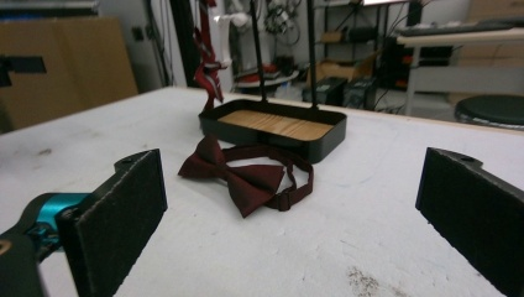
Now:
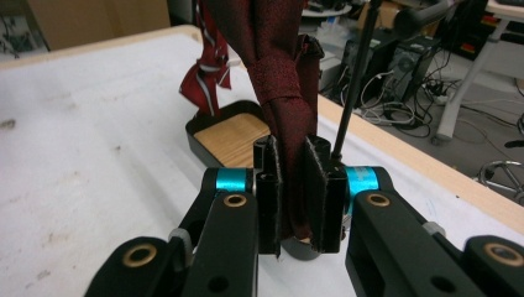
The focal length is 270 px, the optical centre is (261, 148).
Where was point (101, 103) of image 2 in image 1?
[120, 129]
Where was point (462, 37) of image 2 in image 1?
[394, 76]
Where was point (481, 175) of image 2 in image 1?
hidden
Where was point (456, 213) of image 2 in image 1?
[409, 126]
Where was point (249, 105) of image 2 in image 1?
[240, 104]
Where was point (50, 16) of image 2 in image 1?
[30, 120]
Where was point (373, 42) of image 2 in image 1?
[324, 87]
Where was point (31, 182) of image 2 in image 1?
[81, 173]
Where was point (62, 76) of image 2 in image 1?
[79, 122]
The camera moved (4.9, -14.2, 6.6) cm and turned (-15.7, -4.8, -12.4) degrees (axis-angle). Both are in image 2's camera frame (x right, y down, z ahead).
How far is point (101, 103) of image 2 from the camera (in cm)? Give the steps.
In image 1: (120, 129)
Lens distortion: small
Without the rotation = (120, 129) rotated by (15.7, 4.8, 12.4) degrees = (154, 25)
Disparity in y = 25 - 103 = -78 px
Pixels from centre = 25 - 148 = -123 px
Depth = (focal length · move down - pixels from centre · move ahead) / disparity = (270 · (-14.2) - (-123) · 6.6) / (-78) = (-3834 - (-811.8)) / (-78) = -3022.2 / (-78) = 38.7 cm
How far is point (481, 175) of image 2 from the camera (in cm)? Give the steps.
In image 1: hidden, so can't triangulate
Depth ≈ 111.4 cm
